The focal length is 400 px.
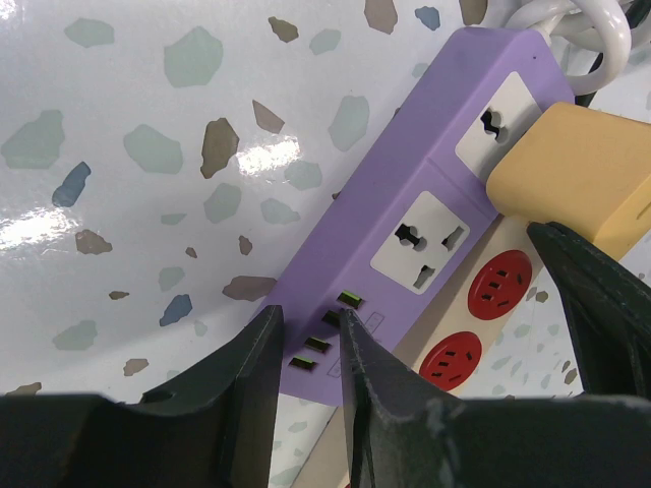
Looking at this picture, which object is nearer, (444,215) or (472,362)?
(444,215)

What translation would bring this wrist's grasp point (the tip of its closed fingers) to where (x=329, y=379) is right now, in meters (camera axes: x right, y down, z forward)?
(0.007, 0.030, 0.014)

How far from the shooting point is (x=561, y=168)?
4.77 inches

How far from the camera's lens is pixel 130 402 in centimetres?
16.3

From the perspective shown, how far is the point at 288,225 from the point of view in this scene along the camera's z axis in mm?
158

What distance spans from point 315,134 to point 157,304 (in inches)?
3.44

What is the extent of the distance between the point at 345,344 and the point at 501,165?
8.2 centimetres

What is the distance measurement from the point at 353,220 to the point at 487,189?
4.9 cm

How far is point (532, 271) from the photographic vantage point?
0.618 feet

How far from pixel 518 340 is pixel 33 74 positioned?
286 mm

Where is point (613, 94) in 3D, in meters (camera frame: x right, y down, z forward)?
(0.146, -0.079, 0.202)

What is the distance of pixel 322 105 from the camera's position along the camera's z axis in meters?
0.143

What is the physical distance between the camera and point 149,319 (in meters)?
0.151

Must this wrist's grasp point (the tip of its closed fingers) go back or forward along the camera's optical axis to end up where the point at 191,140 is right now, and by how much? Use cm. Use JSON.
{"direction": "back", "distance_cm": 1.9}

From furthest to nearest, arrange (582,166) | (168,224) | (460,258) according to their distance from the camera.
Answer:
(460,258) > (168,224) > (582,166)

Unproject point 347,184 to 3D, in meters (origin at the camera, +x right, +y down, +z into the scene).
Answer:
(0.006, -0.025, 0.156)

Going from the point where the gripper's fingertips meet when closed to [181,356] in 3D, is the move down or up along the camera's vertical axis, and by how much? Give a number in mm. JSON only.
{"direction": "down", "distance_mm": 21}

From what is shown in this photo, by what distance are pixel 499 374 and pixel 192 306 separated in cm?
22.2

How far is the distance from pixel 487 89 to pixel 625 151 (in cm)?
4.4

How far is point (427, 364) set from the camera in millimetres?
183

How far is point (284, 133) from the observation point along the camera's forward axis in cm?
14.1

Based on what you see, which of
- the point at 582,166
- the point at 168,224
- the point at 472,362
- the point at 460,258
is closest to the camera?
the point at 582,166

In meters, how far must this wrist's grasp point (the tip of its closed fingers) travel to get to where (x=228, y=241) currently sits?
0.041

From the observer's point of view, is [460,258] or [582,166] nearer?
[582,166]

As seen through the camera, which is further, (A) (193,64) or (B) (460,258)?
(B) (460,258)

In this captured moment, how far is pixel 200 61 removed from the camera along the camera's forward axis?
0.121m

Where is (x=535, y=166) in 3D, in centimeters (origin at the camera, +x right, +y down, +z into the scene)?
(6.6, -2.6, 12.7)
